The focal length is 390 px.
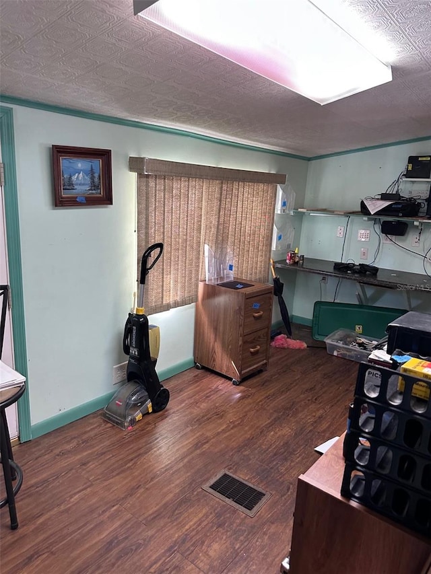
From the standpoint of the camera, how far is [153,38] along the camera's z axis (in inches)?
57.7

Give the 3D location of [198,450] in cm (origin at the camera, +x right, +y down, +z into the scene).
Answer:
(-11, 105, 248)

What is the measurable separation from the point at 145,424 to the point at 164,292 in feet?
3.40

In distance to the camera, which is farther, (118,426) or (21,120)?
(118,426)

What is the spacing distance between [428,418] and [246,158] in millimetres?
3270

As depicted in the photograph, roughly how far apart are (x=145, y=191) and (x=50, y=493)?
2.03 metres

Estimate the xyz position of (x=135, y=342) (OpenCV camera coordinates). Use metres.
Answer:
(-0.58, 0.40, 2.76)

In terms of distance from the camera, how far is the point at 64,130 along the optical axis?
2354 millimetres

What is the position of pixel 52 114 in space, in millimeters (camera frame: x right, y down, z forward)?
(-960, -1022, 2275)

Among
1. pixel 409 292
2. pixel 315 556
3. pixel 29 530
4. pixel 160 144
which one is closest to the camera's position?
pixel 315 556

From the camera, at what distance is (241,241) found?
3875 millimetres

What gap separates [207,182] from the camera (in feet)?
11.0

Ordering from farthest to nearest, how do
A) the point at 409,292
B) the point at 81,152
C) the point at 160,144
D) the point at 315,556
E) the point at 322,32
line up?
the point at 409,292 → the point at 160,144 → the point at 81,152 → the point at 322,32 → the point at 315,556

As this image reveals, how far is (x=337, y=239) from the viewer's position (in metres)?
4.69

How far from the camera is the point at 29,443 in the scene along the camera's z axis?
246 cm

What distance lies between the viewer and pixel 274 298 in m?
4.86

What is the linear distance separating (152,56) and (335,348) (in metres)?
3.32

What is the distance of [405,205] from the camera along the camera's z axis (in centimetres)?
381

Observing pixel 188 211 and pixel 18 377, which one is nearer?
pixel 18 377

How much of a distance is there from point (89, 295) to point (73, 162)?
0.88m

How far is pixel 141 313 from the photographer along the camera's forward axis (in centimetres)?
276

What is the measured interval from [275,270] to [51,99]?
317 centimetres

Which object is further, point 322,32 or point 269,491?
point 269,491
